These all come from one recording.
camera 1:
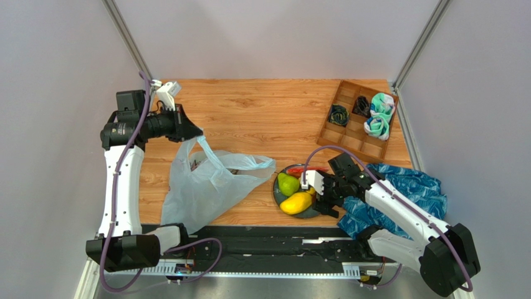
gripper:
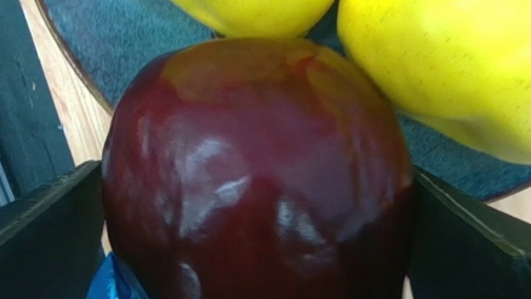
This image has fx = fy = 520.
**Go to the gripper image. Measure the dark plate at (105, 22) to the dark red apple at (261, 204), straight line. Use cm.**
roughly 8.4 centimetres

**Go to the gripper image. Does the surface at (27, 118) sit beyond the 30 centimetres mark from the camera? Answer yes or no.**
no

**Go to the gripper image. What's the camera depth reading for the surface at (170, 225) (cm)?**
roughly 10.7 centimetres

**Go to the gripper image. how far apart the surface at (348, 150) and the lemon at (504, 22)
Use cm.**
roughly 4.0 centimetres

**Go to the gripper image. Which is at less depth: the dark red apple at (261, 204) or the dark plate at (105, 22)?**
the dark red apple

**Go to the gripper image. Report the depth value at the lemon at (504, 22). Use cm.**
roughly 10.3 centimetres

